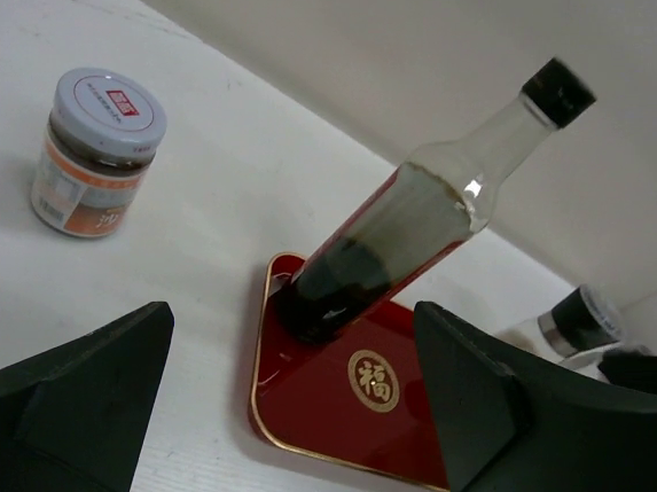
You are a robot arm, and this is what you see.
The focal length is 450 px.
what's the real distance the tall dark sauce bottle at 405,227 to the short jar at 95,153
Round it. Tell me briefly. approx 7 inches
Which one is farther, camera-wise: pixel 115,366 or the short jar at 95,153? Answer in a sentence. It would be the short jar at 95,153.
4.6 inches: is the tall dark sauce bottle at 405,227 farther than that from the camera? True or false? true
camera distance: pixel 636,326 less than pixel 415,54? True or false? false
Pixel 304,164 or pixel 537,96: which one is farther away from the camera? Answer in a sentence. Pixel 304,164 lies farther out.
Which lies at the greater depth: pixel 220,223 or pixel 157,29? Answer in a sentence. Pixel 157,29, it's more distant.
